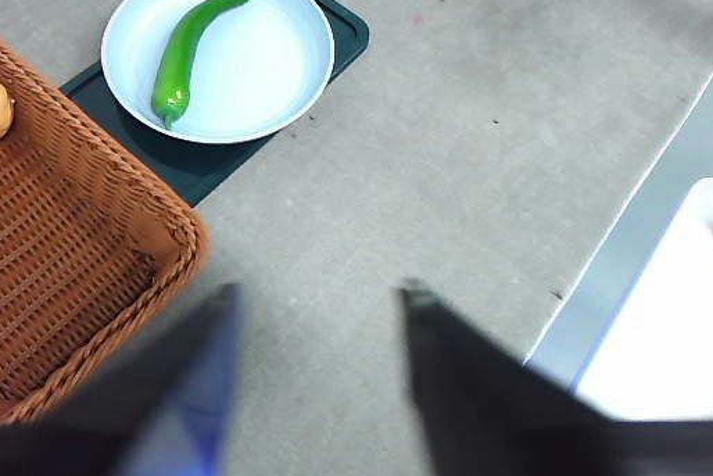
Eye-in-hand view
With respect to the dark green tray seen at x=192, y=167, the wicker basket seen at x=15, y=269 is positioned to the left in the frame.
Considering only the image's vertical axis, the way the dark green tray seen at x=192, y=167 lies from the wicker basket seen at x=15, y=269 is up.
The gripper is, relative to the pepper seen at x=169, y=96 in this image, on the right.
